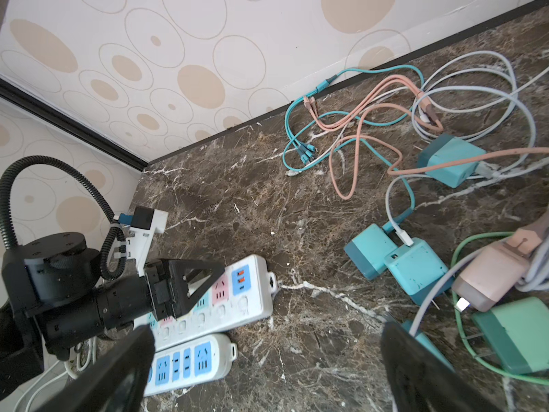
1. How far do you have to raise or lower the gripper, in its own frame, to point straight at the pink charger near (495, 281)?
4.2 centimetres down
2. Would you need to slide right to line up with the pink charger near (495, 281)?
Yes
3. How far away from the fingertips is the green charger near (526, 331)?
21.4 centimetres
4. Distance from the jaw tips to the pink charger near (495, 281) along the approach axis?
6.9 centimetres
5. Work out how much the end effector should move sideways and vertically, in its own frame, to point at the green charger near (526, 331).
19.6 centimetres right, 7.0 centimetres down
